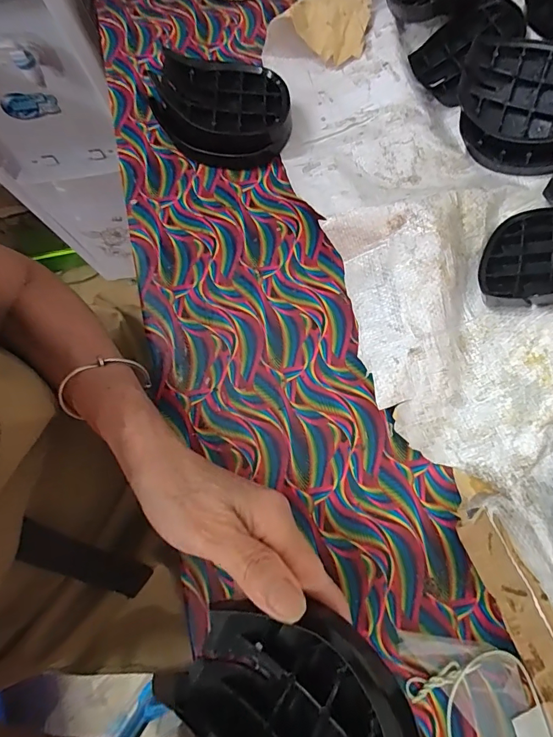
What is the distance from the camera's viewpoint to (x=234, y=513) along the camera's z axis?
233 millimetres

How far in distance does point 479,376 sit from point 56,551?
37.2 cm

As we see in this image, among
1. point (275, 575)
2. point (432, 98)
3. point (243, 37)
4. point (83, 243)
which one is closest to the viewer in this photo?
point (275, 575)

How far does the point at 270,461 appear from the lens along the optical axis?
1.118 ft

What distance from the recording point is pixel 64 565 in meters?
0.371

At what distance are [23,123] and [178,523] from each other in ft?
2.620

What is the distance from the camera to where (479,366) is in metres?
0.335

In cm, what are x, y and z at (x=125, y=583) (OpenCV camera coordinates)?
(-12.6, 18.4, 39.5)

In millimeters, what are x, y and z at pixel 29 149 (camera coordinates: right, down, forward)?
(-433, -398, 777)

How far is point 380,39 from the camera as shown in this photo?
1.424ft

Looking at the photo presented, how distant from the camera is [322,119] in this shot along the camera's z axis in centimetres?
42.4

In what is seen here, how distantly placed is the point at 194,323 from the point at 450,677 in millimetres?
330

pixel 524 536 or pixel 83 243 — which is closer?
pixel 524 536

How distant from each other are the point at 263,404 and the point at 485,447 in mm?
180

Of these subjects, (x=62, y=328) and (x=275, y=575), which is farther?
(x=62, y=328)

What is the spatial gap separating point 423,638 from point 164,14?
0.699 meters

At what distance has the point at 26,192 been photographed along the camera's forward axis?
33.46 inches

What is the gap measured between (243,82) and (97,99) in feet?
1.370

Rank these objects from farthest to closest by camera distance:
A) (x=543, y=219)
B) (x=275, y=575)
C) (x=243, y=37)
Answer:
(x=243, y=37) > (x=543, y=219) > (x=275, y=575)

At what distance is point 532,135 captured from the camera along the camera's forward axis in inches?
14.00

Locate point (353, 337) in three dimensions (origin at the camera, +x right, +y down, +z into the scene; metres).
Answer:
(0.070, -0.029, 0.355)

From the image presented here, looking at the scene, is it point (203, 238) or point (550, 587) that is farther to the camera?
point (203, 238)

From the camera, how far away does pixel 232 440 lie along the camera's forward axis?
34.8cm
